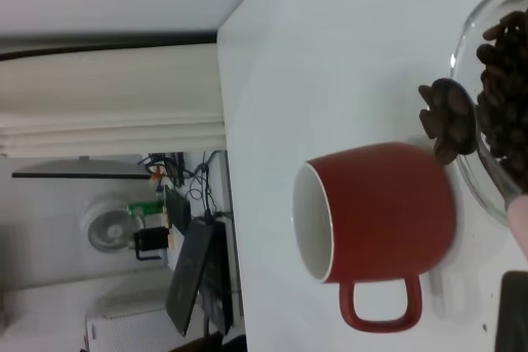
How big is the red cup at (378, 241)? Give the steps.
True size ≈ 12.5 cm
Endpoints: (360, 148), (397, 330)
Apparent size = √((397 - 360)² + (330 - 148)²) = 186 px
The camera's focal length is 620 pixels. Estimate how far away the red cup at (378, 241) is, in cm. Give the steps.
Distance from the camera = focal length · true size / apparent size = 620 · 12.5 / 186 = 41.7 cm
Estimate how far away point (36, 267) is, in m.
3.202
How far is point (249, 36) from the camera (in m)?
0.835
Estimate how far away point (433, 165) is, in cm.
40.8
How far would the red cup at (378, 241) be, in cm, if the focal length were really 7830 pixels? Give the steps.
Distance from the camera = focal length · true size / apparent size = 7830 · 12.5 / 186 = 526.2 cm
